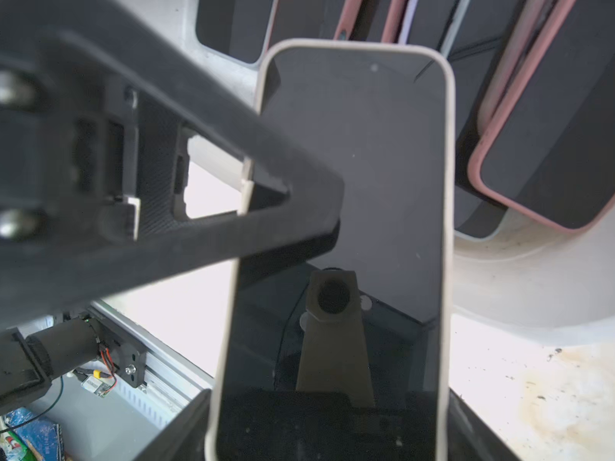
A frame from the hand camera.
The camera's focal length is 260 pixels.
(1) the depth at the point at (148, 341)?
(A) 78.3 cm (B) 17.2 cm (C) 8.1 cm (D) 36.7 cm
Solution: D
(2) the depth at the point at (345, 92)?
(A) 4.7 cm (B) 9.4 cm
Solution: B
(3) the depth at the pink-cased phone at pixel (580, 140)?
(A) 23.4 cm (B) 5.8 cm (C) 11.7 cm
Solution: C
(4) the depth at the point at (434, 67)?
(A) 2.0 cm (B) 4.3 cm (C) 9.1 cm
Solution: C
(5) the depth at the point at (592, 297)?
(A) 21.6 cm (B) 9.5 cm (C) 14.3 cm (D) 32.5 cm
Solution: B
(6) the depth at the point at (399, 92)?
(A) 17.5 cm (B) 9.1 cm
Solution: B
